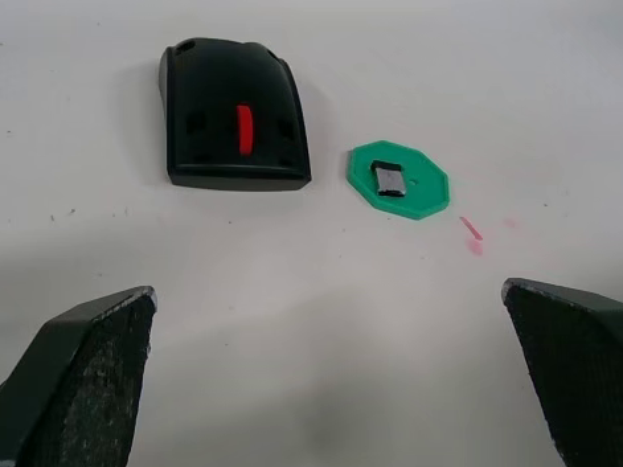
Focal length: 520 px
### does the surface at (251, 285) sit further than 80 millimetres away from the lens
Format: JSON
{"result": true}

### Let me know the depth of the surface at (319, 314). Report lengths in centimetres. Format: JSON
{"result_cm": 16.4}

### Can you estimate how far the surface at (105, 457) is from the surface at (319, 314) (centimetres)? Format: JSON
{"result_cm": 9.8}

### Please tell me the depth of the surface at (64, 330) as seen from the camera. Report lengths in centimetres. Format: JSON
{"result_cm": 7.0}

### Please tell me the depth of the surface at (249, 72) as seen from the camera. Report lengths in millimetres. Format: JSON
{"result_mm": 221}

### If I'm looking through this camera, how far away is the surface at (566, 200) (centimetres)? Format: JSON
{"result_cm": 24.7}

